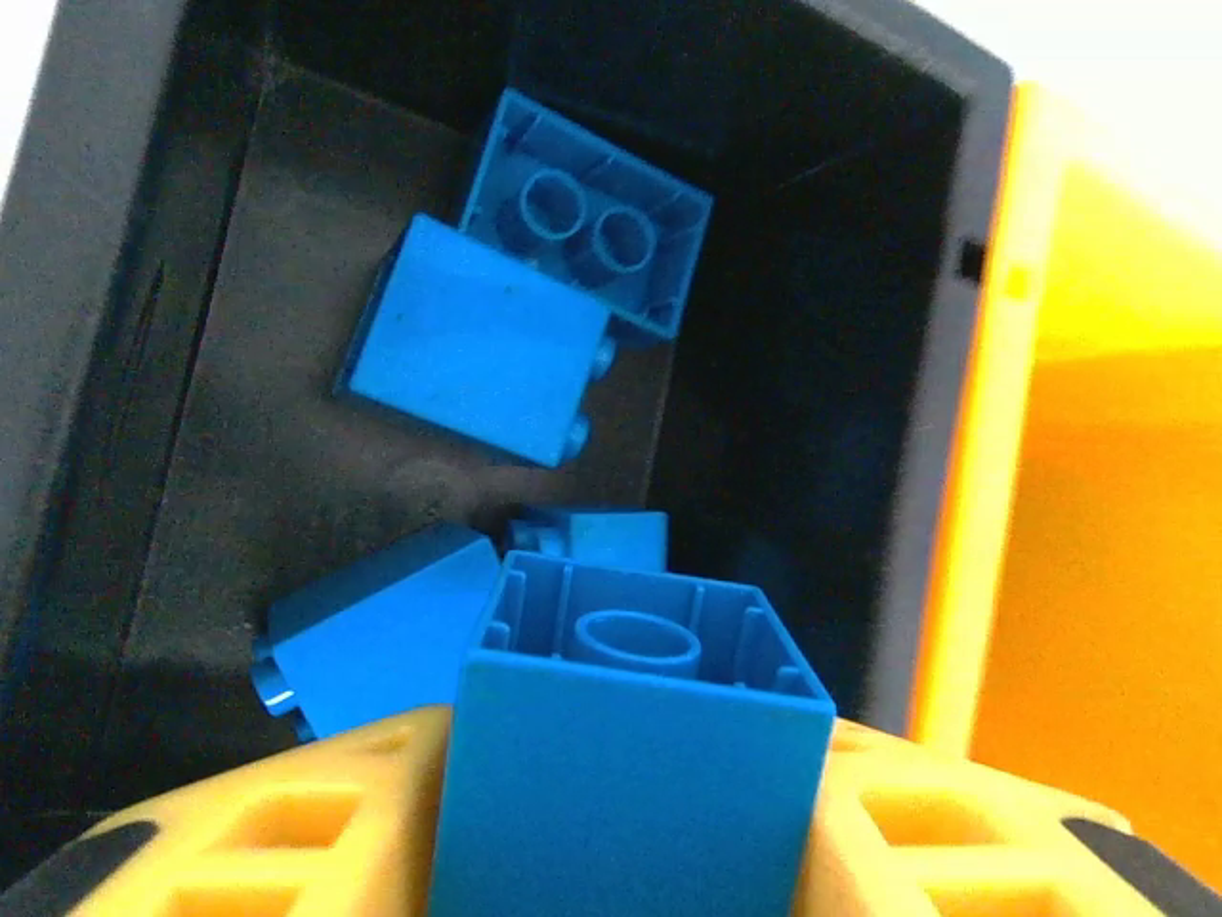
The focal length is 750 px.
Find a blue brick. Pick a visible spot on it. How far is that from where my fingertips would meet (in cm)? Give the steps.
Where the fingertips would meet: at (606, 744), depth ≈ 9.3 cm
Blue brick: at (642, 715), depth ≈ 6.3 cm
Ahead = object depth − fingertip depth = 6.3 − 9.3 = -3.0 cm
Right of the fingertips ≈ 0.3 cm
Down from the fingertips ≈ -1.4 cm
Straight-line distance = √(ahead² + right² + down²) = √((-3.0)² + 0.3² + (-1.4)²) = 3.3 cm
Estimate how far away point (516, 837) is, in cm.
6.5
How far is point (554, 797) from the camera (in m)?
0.064
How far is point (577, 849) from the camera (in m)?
0.065
